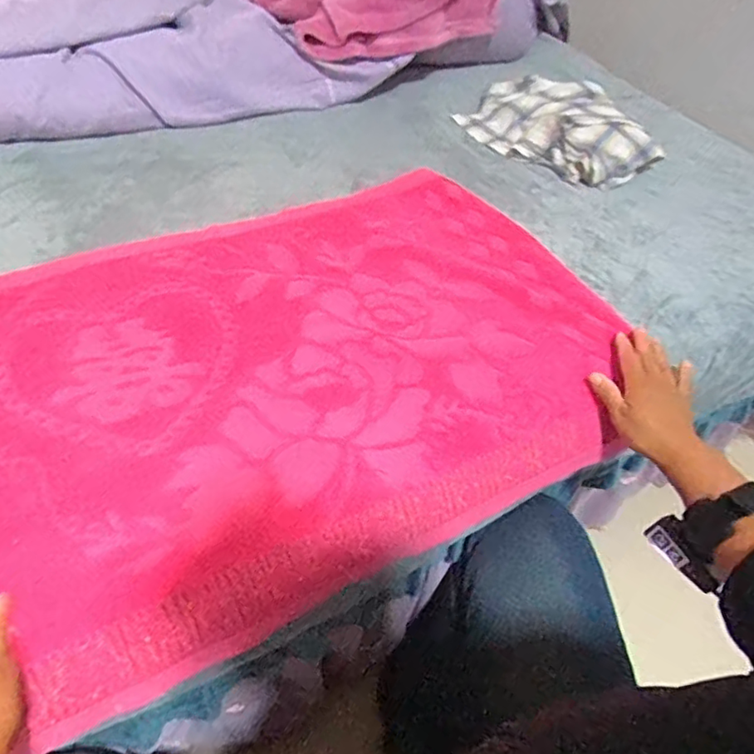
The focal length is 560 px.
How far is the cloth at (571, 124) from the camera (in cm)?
88.9
